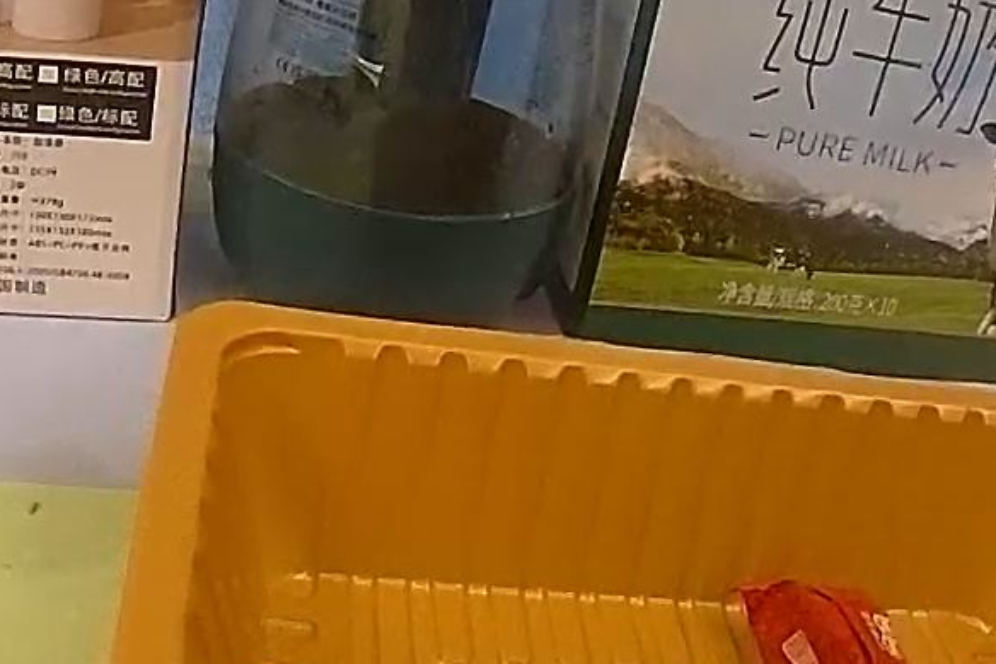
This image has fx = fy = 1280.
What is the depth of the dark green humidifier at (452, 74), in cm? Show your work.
Real span ≈ 11.5 cm
Edges: (231, 43), (587, 94)
Apparent span = sqrt((587 - 231)^2 + (94 - 43)^2) = 360 px
Distance from the camera = focal length * real span / apparent span = 1280 * 11.5 / 360 = 40.9 cm
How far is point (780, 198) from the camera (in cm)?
43.0
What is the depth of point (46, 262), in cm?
39.7
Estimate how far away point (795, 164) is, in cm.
42.4
